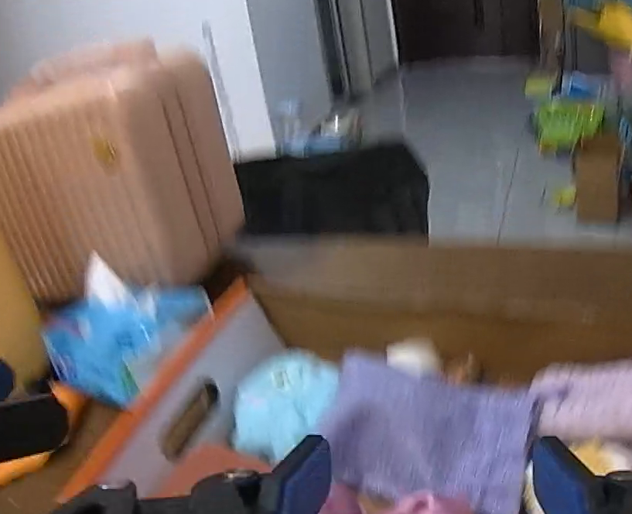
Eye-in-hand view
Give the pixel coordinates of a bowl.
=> Can't see any bowl.
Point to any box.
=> (479, 308)
